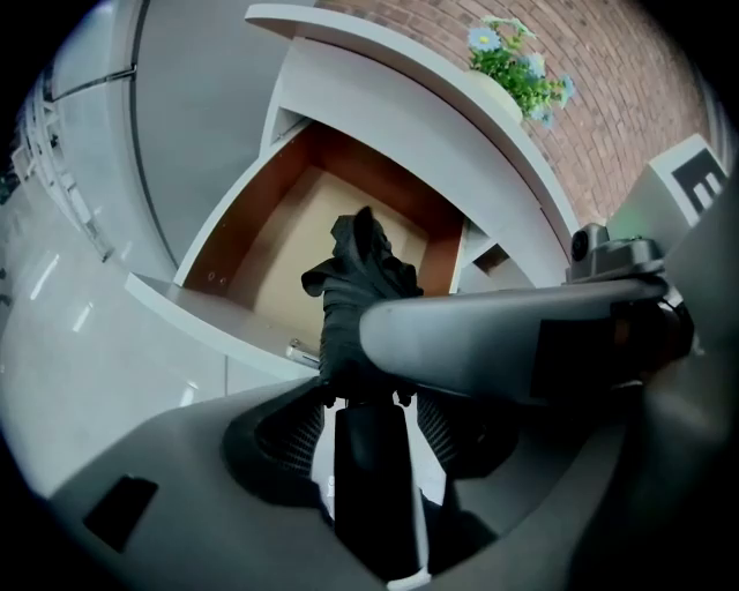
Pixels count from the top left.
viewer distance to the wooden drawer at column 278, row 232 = 240 mm
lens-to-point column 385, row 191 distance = 285 mm
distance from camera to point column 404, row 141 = 140 mm
